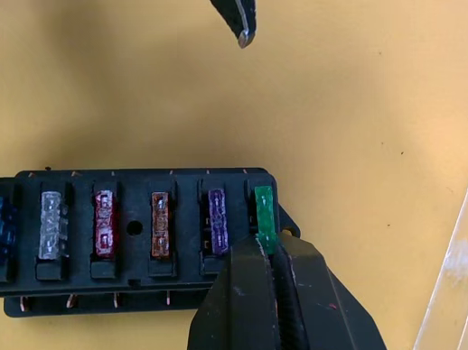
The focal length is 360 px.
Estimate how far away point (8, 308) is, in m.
0.11
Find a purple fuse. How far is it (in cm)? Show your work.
Pixel: (218, 212)
Edges: (216, 189), (220, 254)
Size in pixels = sqrt((220 - 216)^2 + (254 - 189)^2) = 65 px
Physical size ≈ 2.0 cm
Depth = focal length * physical size / size in pixels = 360 * 2.0 / 65 = 11.1 cm
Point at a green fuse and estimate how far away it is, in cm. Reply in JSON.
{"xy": [267, 238], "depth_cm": 10.4}
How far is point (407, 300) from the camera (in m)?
0.13
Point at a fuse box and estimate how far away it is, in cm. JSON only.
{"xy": [109, 241], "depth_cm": 10.4}
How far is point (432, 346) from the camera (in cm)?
12.9
